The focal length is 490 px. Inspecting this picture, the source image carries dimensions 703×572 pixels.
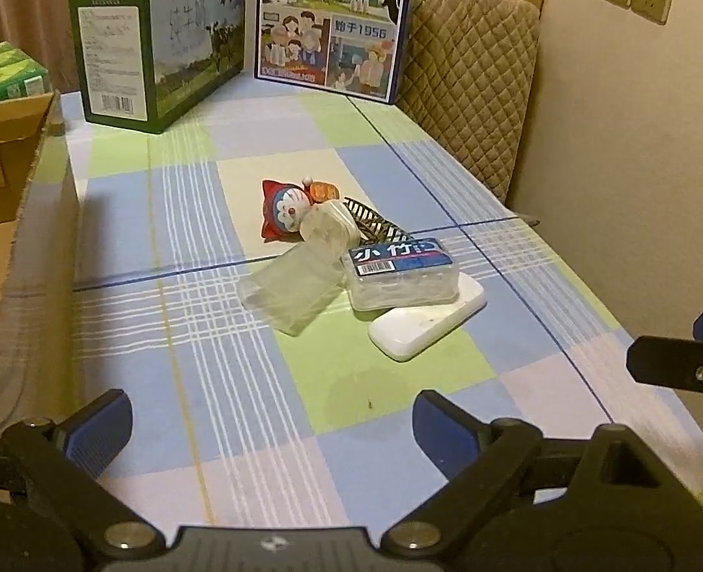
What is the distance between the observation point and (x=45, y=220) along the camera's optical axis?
0.27 meters

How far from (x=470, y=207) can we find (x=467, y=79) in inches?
17.76

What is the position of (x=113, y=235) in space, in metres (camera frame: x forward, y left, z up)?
(0.408, 0.217, 0.047)

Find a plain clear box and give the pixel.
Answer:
(292,287)

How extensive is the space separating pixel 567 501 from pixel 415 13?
0.83m

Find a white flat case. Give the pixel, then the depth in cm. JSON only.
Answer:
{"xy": [427, 315], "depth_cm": 36.8}

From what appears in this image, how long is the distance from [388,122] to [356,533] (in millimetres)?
646

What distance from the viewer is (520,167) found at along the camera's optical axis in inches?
43.37

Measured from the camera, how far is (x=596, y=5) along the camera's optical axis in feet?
2.52

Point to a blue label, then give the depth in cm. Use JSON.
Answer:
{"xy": [400, 272], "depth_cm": 36.3}

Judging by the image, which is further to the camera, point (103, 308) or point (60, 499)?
point (103, 308)

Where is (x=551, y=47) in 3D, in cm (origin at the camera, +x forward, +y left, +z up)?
(91.0, -45.6, 50.7)

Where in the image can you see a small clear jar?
(328, 227)

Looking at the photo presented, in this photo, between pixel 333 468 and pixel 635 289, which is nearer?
pixel 333 468

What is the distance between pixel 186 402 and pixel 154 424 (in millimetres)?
27

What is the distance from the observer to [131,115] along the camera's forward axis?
21.16 inches

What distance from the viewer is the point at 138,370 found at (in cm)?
31.1

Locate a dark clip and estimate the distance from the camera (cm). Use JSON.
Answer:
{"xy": [370, 225], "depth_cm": 42.4}

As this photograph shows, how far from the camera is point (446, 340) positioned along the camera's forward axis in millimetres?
377

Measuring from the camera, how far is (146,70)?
49.2 centimetres

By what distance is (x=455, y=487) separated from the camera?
0.07 m

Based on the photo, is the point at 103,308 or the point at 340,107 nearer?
the point at 103,308
